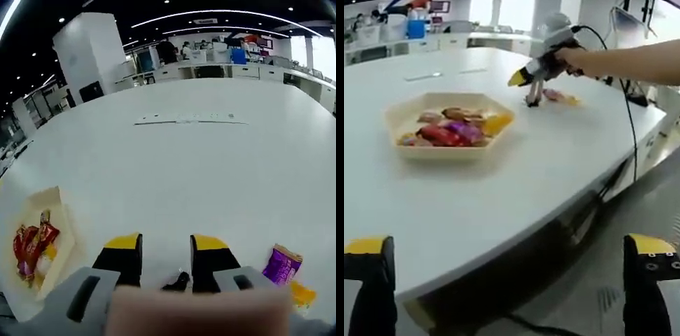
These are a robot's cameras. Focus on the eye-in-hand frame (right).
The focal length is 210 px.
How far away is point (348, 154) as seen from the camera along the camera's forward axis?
0.244 metres

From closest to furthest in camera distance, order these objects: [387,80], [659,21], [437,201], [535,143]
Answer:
[437,201] < [535,143] < [387,80] < [659,21]

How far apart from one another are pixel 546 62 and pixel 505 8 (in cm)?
683.4

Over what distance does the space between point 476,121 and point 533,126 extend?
0.378 feet

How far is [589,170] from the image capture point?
28.7cm

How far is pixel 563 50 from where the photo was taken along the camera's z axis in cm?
35.7

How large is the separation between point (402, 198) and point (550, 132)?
0.870 feet

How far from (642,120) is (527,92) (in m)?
0.353

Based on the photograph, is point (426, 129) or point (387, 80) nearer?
point (426, 129)

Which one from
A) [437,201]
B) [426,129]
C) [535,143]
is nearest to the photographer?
[437,201]

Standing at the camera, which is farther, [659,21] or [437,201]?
[659,21]

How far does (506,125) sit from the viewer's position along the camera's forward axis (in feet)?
1.035

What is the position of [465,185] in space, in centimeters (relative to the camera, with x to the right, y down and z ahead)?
(-5.3, 2.1, 23.7)

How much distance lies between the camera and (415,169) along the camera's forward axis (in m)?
0.245

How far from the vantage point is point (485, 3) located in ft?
17.052

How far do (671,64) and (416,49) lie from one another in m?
2.532

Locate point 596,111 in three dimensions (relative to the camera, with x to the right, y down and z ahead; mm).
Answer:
(219, -143, 491)

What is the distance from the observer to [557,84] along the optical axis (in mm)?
637

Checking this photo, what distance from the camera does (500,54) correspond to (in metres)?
1.035

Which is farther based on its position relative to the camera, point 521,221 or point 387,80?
point 387,80

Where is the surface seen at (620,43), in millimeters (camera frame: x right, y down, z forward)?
(523, -574, 751)

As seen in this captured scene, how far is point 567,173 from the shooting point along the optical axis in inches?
10.93

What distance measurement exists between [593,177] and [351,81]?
799 mm
